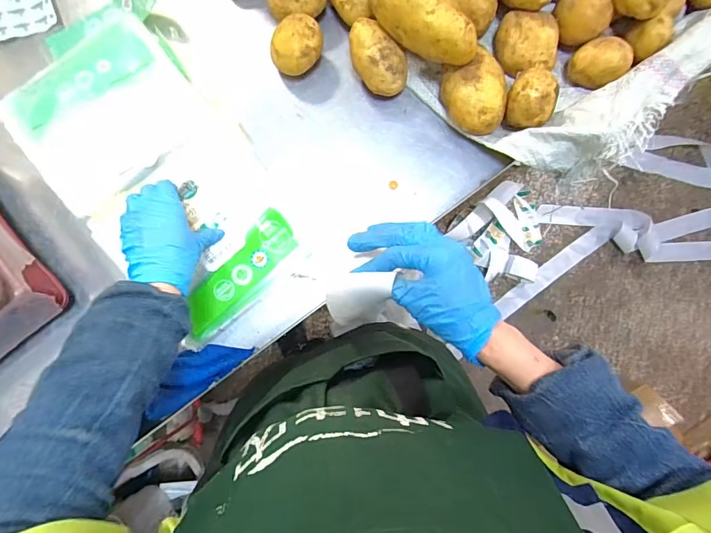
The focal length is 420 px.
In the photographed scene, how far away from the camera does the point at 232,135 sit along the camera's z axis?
21.05 inches

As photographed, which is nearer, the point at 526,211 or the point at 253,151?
the point at 253,151

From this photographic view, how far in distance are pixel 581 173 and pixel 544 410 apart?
32.9 centimetres

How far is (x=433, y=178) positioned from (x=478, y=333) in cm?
26.5

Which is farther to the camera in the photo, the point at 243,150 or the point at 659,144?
the point at 659,144

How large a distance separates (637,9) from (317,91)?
1.237 ft

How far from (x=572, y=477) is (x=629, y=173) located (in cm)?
125.3

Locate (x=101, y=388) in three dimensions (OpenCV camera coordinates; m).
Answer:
(-0.207, 0.100, 0.344)

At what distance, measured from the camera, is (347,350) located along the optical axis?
1.733 feet

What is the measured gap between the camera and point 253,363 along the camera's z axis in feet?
4.29

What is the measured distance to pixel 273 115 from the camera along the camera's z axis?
1.782 feet

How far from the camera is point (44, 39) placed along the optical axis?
0.54m

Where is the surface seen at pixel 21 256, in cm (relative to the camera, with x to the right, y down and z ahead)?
(-38.2, -1.1, 48.0)

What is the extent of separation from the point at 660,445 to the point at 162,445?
110.0 cm

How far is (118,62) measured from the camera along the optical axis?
53.9cm

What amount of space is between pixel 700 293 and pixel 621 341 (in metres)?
0.27

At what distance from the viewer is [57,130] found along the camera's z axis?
20.57 inches

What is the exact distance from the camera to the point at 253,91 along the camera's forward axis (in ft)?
1.77

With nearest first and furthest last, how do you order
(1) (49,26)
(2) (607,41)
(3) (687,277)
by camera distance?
(2) (607,41), (1) (49,26), (3) (687,277)

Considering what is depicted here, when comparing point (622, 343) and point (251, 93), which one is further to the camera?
point (622, 343)

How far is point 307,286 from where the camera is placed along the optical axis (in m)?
0.53

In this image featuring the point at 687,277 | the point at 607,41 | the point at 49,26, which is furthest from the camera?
the point at 687,277

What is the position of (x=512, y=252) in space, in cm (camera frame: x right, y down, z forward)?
(48.5, -4.4, 130.4)
